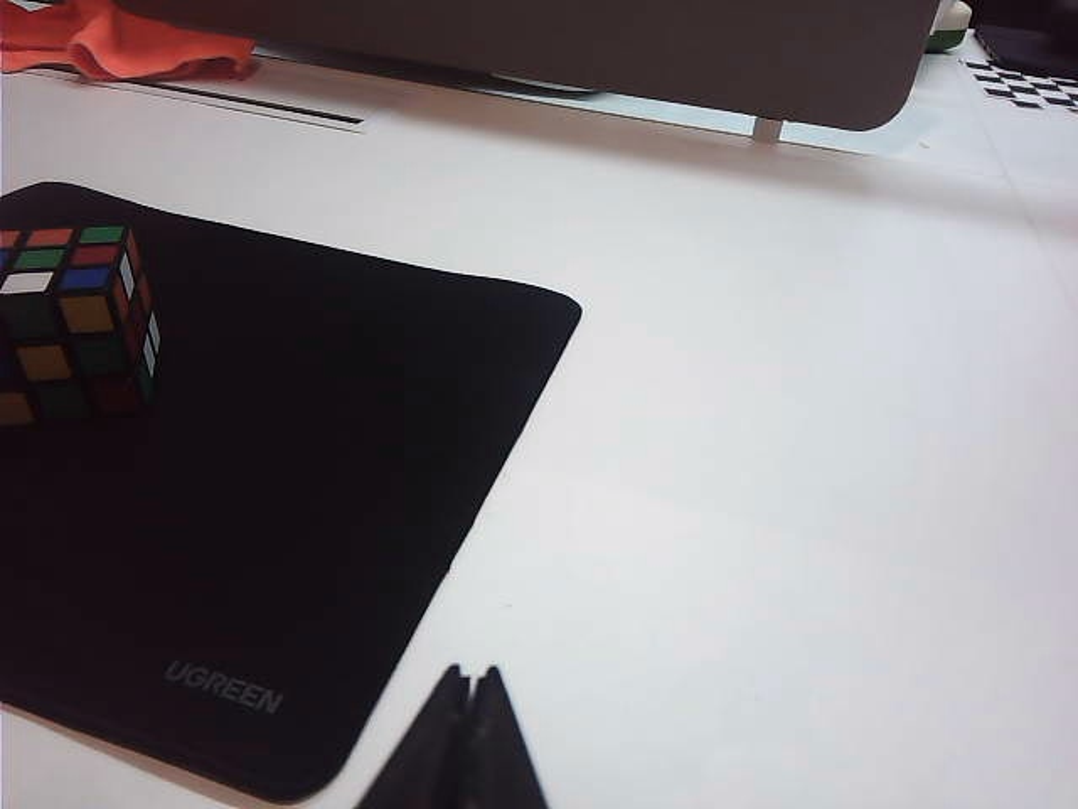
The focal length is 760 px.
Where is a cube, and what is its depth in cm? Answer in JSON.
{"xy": [80, 332], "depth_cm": 28.9}
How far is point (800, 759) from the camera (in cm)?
22.0
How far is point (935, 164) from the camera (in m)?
0.66
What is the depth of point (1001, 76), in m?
0.94
